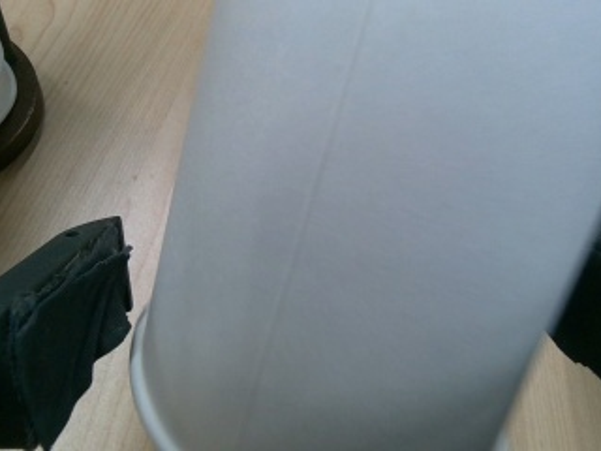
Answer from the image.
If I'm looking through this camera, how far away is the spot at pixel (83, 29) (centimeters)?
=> 23 cm
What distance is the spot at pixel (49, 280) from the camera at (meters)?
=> 0.06 m
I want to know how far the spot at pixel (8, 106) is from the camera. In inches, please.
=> 7 in
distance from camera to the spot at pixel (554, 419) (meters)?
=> 0.19 m
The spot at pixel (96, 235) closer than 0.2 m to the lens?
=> yes
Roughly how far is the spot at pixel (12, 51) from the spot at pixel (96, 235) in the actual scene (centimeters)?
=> 17 cm
